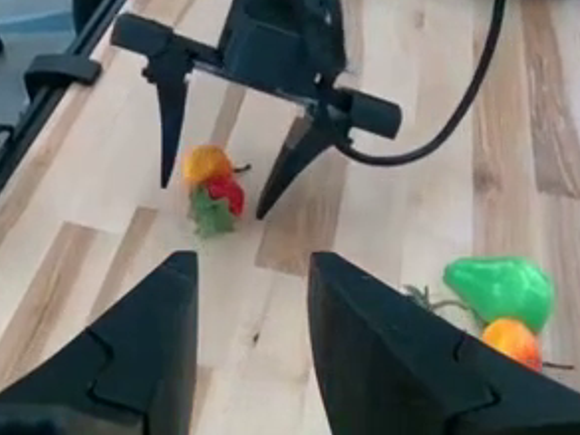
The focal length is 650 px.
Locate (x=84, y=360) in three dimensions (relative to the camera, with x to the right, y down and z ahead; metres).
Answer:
(-0.022, 0.015, 0.067)

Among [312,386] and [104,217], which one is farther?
[104,217]

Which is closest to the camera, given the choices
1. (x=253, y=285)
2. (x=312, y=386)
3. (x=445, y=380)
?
(x=445, y=380)

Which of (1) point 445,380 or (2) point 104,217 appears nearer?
(1) point 445,380

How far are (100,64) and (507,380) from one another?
19.94 inches

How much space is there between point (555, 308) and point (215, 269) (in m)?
0.205

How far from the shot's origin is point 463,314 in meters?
0.409

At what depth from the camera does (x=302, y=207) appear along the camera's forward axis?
0.450 m

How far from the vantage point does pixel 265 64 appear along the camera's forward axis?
0.353 metres

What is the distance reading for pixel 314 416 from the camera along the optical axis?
0.358 metres

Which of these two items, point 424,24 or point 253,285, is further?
point 424,24

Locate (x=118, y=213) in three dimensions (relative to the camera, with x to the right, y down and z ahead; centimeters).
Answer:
(-11.7, -0.3, 42.8)

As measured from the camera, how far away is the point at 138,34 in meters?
0.358

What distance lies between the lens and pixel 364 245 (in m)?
0.434

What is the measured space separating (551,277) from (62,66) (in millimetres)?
390

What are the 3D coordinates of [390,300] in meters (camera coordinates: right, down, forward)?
(0.012, 0.011, 0.086)

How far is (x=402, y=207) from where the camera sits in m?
0.459

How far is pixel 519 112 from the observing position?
21.05 inches

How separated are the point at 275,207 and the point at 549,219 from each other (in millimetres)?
184

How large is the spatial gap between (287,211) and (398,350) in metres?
0.374

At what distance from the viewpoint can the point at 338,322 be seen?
0.088 m

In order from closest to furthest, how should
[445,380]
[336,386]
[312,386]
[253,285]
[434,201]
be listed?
[445,380] → [336,386] → [312,386] → [253,285] → [434,201]

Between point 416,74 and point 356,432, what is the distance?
0.503 metres
